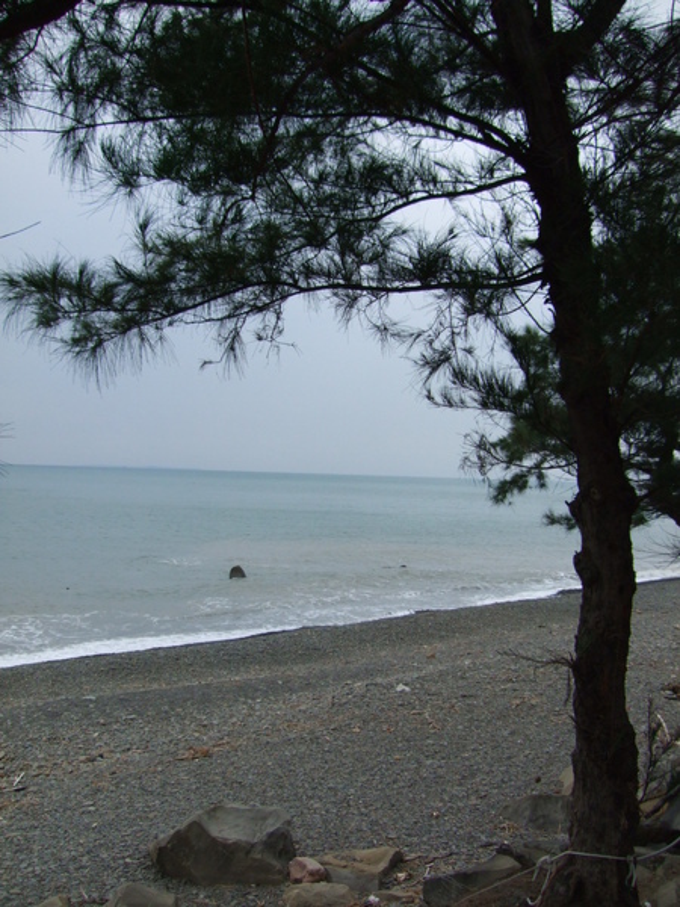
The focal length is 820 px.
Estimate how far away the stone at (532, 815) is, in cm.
386.1
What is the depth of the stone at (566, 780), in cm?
436.7
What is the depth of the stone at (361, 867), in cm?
346.9
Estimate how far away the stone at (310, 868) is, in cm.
337.7
